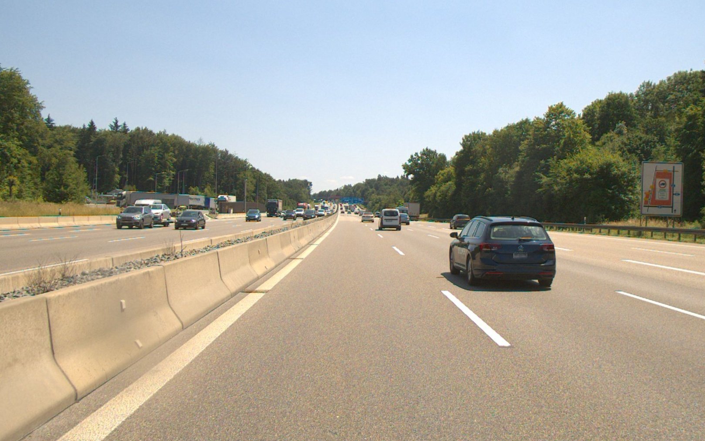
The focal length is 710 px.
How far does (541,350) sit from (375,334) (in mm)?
2138

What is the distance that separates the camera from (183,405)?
5.78 metres

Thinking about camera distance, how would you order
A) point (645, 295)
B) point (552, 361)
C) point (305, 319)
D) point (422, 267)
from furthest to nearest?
point (422, 267) → point (645, 295) → point (305, 319) → point (552, 361)

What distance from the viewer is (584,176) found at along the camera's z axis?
2878 inches

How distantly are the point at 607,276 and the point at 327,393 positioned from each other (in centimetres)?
1298

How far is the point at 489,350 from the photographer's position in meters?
7.93

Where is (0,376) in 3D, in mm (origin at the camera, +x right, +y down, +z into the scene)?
(-2371, 1004, 4854)

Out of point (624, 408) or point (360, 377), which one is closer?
point (624, 408)

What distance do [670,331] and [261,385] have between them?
5804 millimetres

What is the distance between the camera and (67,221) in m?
61.1

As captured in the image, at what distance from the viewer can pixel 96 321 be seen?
22.0ft

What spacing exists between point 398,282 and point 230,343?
25.5 ft

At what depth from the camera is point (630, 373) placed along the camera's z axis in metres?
6.84

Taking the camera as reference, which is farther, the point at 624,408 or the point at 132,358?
the point at 132,358

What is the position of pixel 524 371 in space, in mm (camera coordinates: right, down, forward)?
(1703, 1425, 6952)

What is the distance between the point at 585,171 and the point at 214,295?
2690 inches

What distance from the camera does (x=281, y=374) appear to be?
6.82 m

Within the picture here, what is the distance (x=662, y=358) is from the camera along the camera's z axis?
7.54 meters

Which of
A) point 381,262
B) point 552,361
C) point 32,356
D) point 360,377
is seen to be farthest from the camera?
point 381,262

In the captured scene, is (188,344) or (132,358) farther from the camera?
(188,344)

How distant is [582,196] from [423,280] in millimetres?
63059

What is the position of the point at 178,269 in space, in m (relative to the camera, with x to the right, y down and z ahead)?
(-2.39, 0.65, 9.81)

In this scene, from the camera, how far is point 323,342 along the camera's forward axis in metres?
8.54
